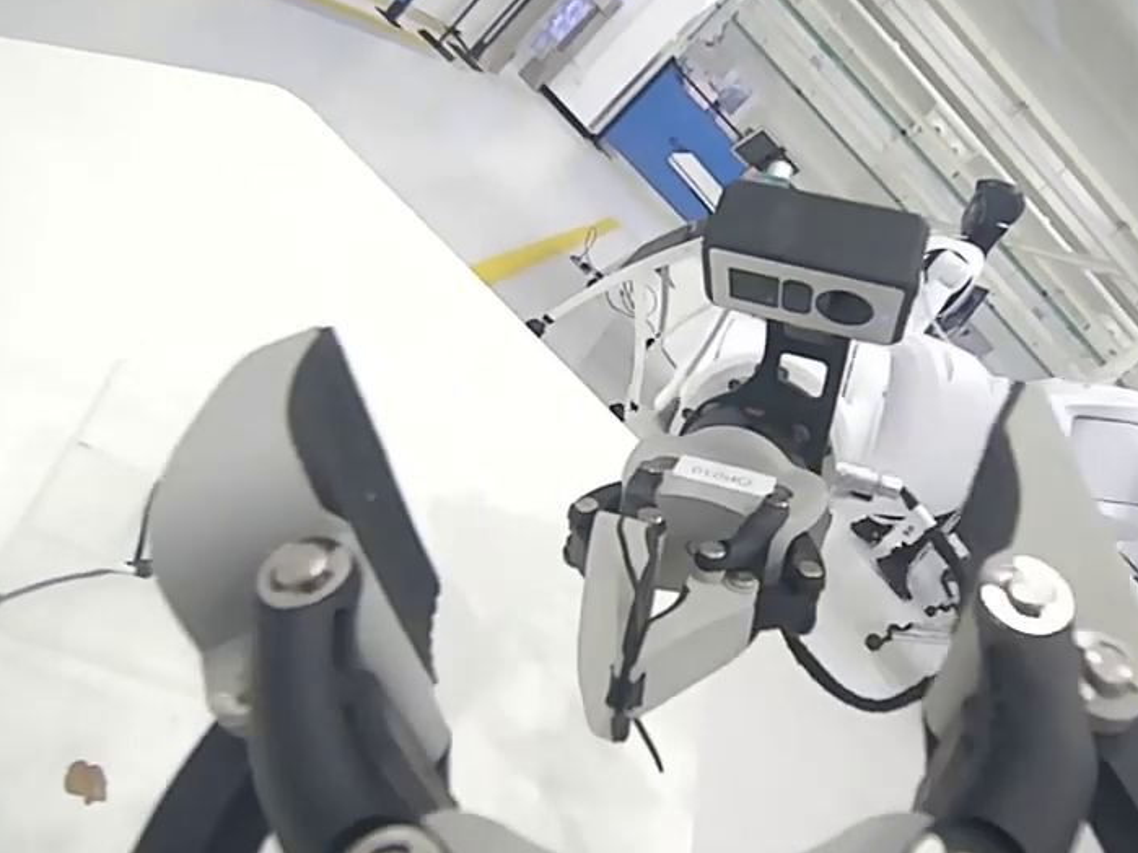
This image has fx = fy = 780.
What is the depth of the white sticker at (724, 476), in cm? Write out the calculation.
Actual span ~ 3.4 cm
Endpoints: (676, 464), (772, 489)
Span in pixels = sqrt((772 - 676)**2 + (489 - 464)**2) = 99 px
Depth = focal length * actual span / span in pixels = 780 * 3.4 / 99 = 26.8 cm
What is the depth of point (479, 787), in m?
0.333
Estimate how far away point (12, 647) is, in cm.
23.0
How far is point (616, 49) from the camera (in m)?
4.957
